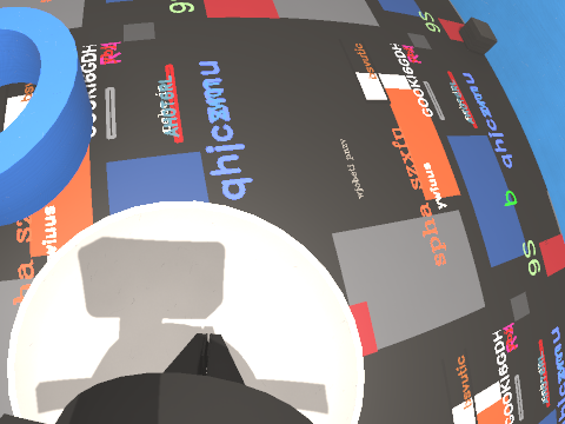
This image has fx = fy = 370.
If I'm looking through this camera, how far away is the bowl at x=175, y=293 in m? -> Around 0.164 m
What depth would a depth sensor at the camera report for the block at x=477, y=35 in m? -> Around 0.298 m
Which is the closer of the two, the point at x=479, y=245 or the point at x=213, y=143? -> The point at x=213, y=143
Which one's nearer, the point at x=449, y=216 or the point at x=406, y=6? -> The point at x=449, y=216
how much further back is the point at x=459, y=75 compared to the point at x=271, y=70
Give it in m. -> Around 0.063 m
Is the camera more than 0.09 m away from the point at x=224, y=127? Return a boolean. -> True
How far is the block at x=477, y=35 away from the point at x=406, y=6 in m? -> Around 0.075 m
